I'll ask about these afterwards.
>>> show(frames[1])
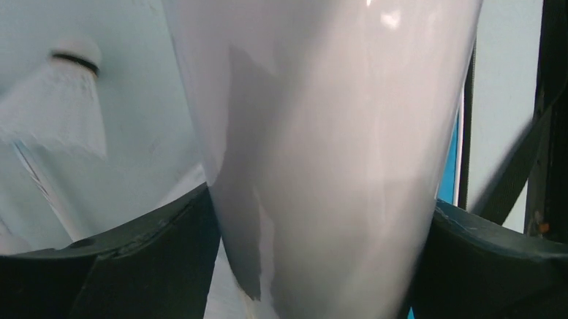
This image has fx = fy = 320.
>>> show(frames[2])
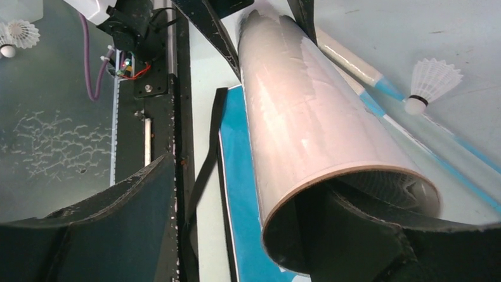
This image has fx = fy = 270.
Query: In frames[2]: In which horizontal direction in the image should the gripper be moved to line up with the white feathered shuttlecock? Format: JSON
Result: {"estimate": "right"}
